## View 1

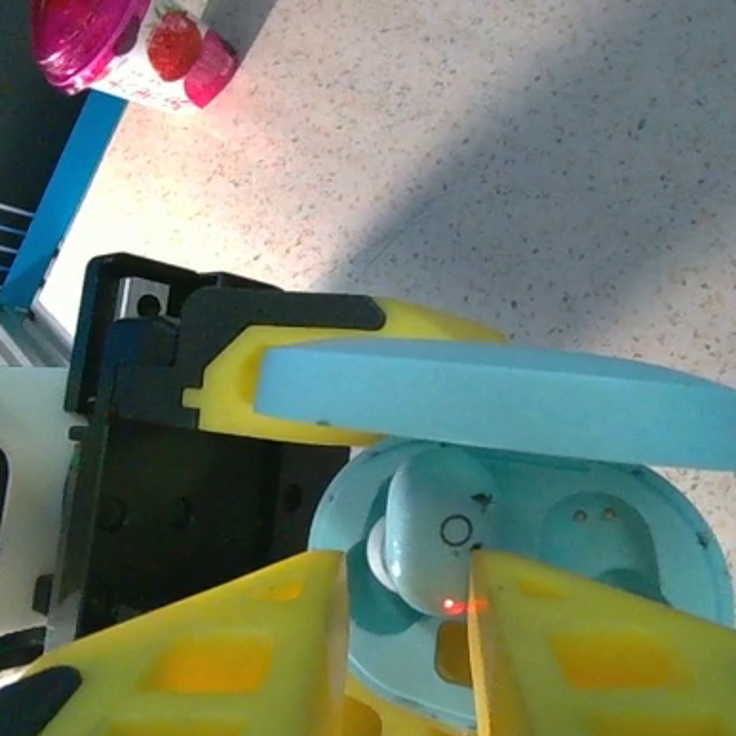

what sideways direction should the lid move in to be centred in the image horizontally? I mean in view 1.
Left
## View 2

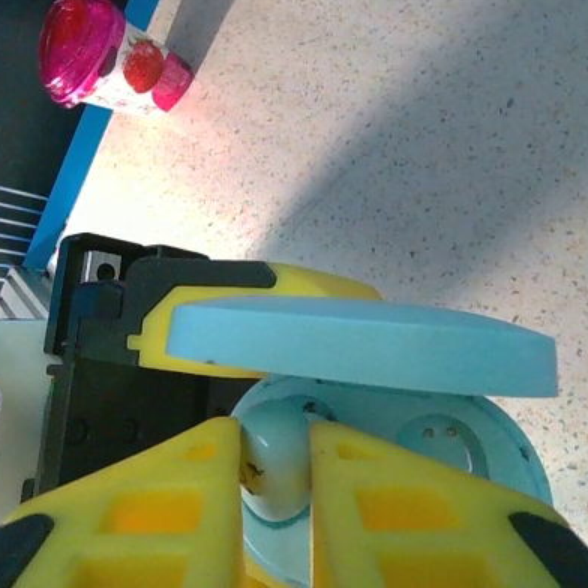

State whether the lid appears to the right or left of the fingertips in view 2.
Left
